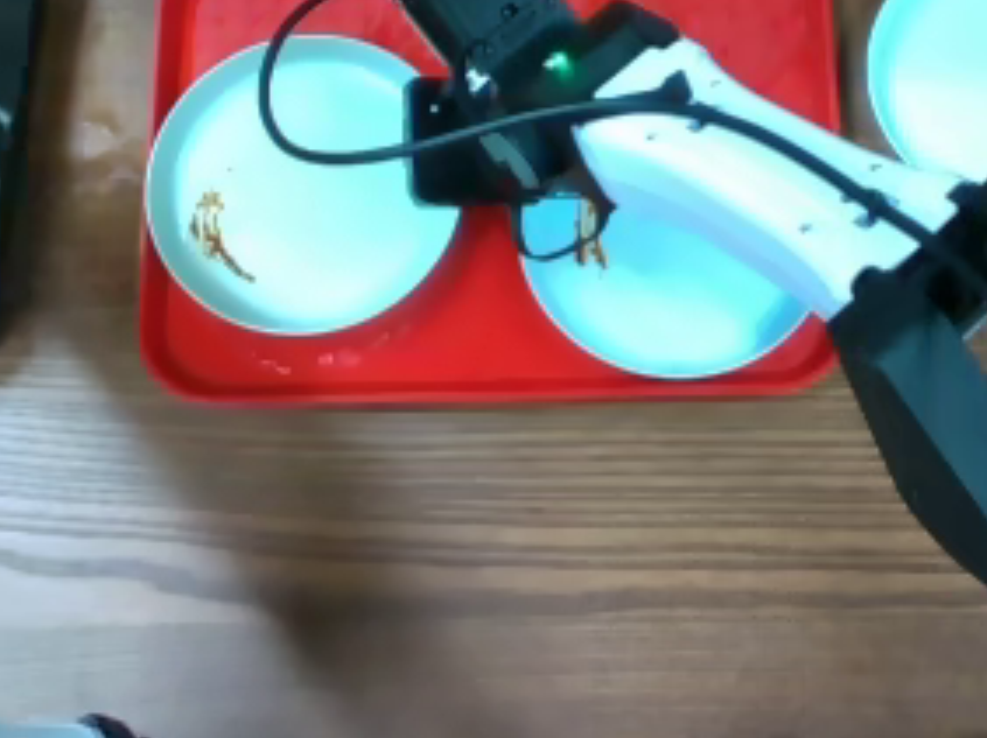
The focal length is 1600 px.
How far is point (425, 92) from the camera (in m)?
0.834
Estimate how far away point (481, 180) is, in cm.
81.1
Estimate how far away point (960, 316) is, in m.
0.548
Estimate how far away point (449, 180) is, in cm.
83.4
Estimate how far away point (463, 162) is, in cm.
80.8
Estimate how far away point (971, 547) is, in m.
0.546
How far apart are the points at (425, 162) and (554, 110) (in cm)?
19.2
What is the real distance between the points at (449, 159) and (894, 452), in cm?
34.9
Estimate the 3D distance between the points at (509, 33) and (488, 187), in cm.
11.8
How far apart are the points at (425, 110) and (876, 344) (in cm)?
39.2
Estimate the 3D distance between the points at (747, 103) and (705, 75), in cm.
3.0
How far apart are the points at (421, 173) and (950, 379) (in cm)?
39.0
